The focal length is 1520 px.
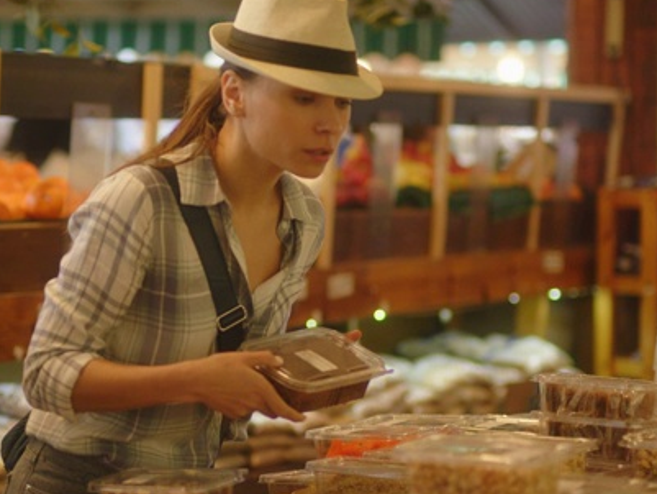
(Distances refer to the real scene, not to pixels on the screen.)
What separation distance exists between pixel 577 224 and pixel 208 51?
3.58 m

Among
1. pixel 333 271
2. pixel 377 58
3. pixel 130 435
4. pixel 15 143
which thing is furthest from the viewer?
pixel 377 58

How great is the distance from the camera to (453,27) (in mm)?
11730

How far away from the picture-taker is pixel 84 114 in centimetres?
461

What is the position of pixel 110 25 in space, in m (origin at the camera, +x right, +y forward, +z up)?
(-1.52, 10.56, 1.54)

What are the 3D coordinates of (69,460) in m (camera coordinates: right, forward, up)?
(-0.45, 2.62, -0.37)

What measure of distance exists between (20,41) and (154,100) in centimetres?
619

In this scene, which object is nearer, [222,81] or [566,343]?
[222,81]

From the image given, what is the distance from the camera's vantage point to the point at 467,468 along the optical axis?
1870 millimetres

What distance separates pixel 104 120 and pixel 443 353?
2.62 metres

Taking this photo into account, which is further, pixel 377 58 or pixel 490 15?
pixel 490 15

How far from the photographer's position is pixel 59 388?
95.7 inches

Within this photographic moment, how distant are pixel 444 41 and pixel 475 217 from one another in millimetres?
4879

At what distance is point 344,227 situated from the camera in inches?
232

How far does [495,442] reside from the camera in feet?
6.66

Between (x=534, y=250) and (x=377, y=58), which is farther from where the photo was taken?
(x=377, y=58)

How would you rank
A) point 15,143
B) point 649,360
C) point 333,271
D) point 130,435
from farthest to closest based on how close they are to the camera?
point 649,360, point 333,271, point 15,143, point 130,435

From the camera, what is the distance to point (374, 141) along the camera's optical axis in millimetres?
6026

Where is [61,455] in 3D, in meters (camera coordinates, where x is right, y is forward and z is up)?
(-0.46, 2.62, -0.36)

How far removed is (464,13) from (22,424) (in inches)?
363

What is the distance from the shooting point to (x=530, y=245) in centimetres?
722

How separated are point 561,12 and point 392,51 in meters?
1.67

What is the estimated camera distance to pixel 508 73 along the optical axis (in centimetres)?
1191
